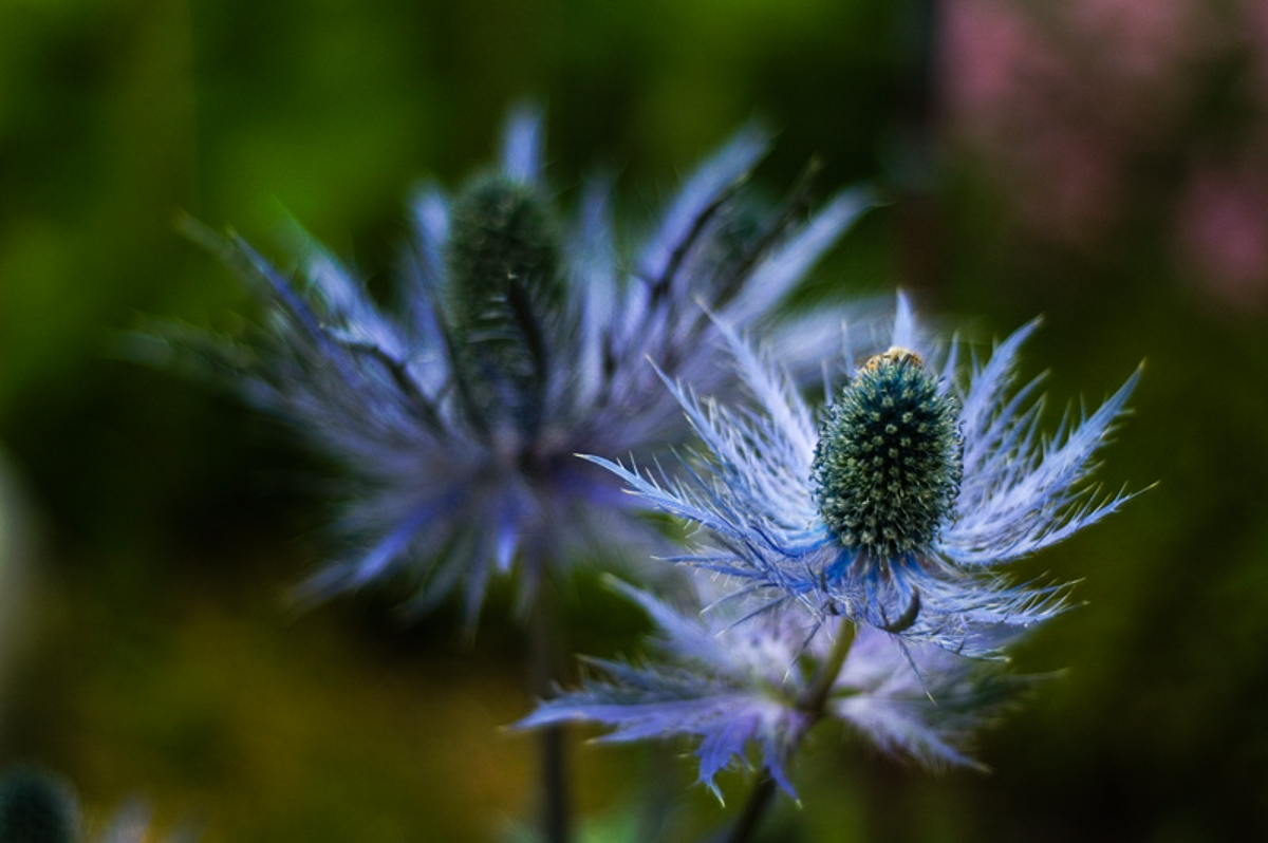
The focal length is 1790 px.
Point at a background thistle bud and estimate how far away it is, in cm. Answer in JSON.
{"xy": [503, 293], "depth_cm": 27.9}
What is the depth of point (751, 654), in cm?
25.4
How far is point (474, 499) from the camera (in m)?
0.29
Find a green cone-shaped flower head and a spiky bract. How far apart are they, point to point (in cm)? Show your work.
Green cone-shaped flower head: pixel (888, 457), depth: about 23.9 cm
Spiky bract: pixel (940, 537), depth: about 24.3 cm
Gap across the image: about 1.3 cm
Depth gap = 24.3 - 23.9 = 0.4 cm
Distance = sqrt(gap across the image^2 + depth gap^2) = sqrt(1.3^2 + 0.4^2) = 1.4 cm
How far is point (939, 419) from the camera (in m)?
0.23
